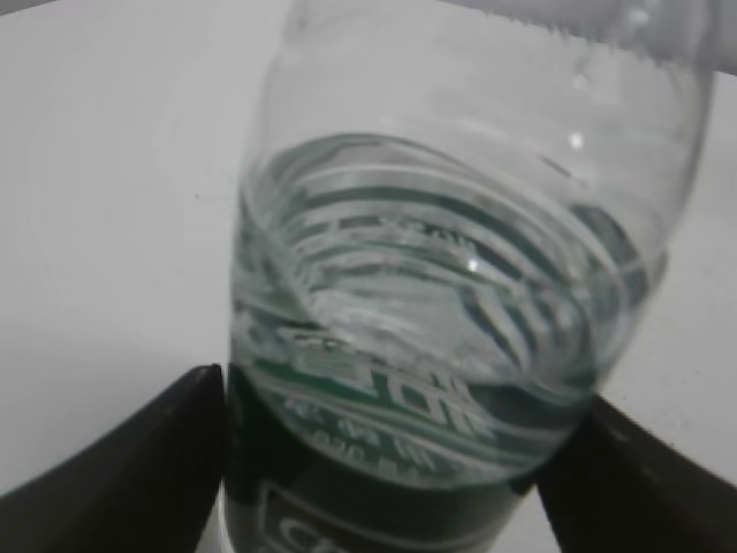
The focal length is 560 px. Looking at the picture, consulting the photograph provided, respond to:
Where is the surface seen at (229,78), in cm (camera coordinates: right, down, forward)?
(-7.3, -9.4, 29.3)

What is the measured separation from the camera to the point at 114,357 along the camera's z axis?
0.503ft

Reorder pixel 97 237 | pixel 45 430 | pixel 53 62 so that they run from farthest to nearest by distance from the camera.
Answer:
pixel 53 62, pixel 97 237, pixel 45 430

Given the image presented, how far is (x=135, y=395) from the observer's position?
146 mm

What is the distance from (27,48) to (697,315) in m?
0.32

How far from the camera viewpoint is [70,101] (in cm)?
24.1

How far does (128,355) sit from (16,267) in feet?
0.15

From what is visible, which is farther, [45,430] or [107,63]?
[107,63]

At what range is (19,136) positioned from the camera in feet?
0.70

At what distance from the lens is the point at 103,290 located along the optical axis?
17.0 centimetres

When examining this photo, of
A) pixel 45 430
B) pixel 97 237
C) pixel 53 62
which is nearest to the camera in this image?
pixel 45 430

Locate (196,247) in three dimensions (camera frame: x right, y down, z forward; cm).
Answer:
(-6.0, -0.5, 19.5)

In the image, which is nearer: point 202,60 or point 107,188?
point 107,188

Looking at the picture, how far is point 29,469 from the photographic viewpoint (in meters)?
0.13

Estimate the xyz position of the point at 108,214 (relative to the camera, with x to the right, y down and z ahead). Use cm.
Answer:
(-9.1, -1.6, 19.6)

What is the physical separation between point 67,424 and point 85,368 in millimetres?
17

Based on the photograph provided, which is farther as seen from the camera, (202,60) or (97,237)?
(202,60)

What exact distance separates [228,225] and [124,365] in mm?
70

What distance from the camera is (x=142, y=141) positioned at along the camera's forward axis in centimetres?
23.4

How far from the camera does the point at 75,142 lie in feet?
0.73

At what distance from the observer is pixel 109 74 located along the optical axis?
0.27 meters
